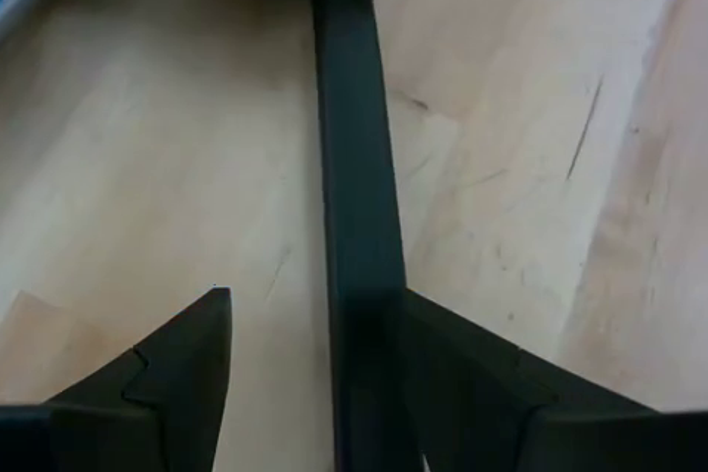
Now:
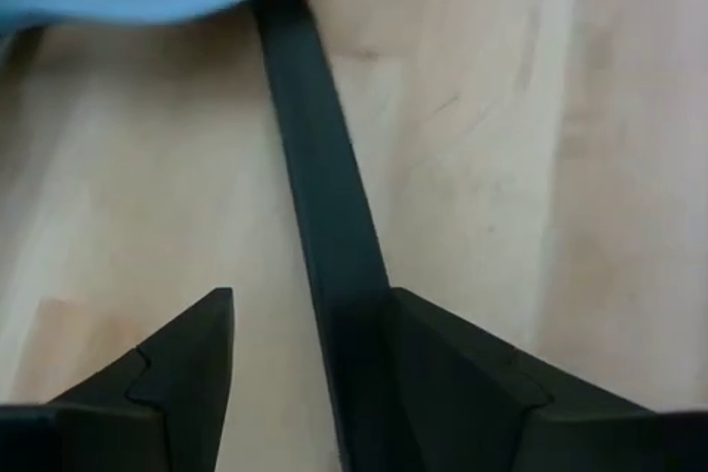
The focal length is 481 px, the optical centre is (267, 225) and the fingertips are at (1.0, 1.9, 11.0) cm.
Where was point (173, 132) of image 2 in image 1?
[204, 113]
